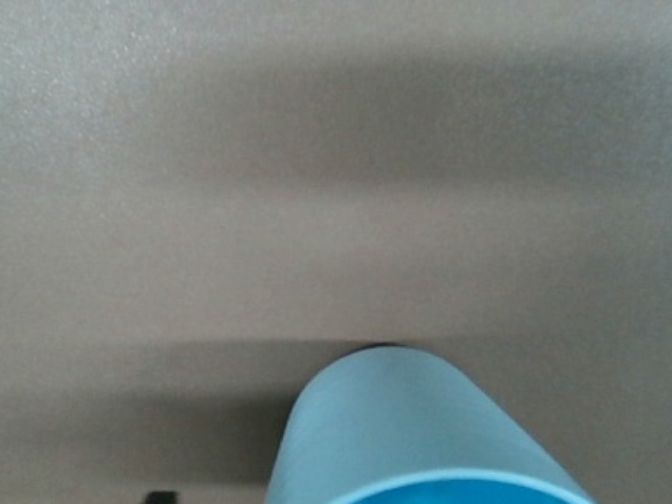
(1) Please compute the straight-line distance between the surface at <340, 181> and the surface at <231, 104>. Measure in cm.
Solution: About 3.4 cm.
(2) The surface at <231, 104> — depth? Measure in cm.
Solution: About 17.2 cm.
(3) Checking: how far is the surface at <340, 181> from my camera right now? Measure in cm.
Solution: About 17.9 cm.
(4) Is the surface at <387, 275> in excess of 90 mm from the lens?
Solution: Yes.
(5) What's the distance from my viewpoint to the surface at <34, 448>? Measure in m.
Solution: About 0.191 m.
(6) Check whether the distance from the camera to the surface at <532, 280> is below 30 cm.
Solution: Yes.
